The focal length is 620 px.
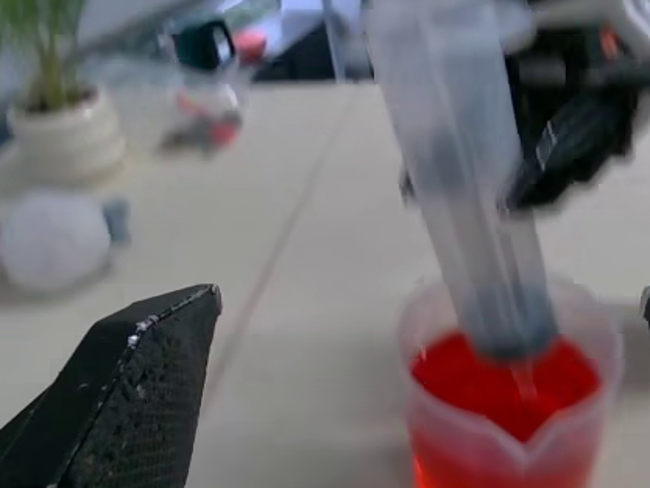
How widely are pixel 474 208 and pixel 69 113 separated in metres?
0.500

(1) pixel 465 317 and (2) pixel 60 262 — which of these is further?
(2) pixel 60 262

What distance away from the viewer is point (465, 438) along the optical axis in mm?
227

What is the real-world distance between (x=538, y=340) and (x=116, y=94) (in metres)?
0.578

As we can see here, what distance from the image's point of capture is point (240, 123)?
688 millimetres

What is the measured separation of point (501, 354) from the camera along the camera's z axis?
0.221 m

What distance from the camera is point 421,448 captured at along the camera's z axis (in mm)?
248

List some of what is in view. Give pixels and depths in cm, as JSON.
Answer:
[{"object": "syringe", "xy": [463, 183], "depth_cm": 18.5}]

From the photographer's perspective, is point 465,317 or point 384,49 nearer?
point 384,49

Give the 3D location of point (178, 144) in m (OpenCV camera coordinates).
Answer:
(-0.151, -0.104, 0.657)

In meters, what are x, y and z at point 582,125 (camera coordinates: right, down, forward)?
(0.085, -0.040, 0.199)

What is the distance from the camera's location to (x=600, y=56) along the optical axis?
21.7 cm

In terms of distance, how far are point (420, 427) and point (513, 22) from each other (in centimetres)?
15.7

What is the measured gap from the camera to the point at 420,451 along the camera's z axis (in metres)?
0.251

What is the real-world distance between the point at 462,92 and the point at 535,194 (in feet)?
0.133

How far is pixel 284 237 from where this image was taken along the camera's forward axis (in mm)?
506

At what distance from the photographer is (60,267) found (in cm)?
46.0

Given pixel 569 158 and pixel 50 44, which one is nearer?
pixel 569 158
